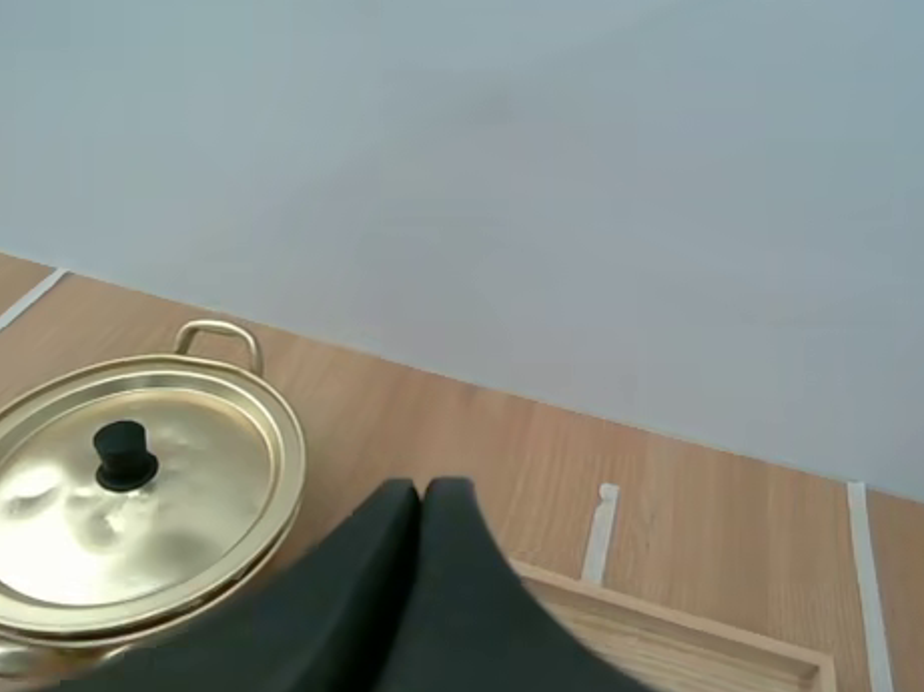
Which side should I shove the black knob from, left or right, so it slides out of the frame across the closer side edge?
right
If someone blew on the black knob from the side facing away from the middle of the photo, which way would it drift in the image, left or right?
right
